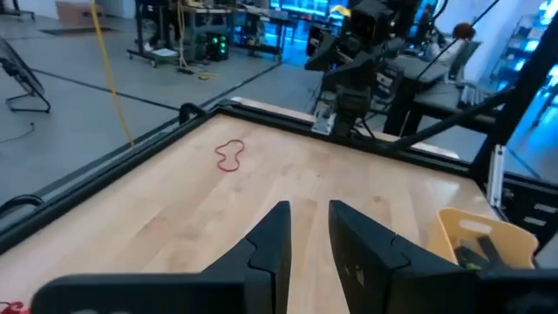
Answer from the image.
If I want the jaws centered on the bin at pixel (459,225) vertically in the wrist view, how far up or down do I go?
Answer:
down: 19.2 cm
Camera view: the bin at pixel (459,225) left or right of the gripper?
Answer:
right
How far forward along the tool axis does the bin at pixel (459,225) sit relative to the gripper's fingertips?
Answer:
28.4 cm
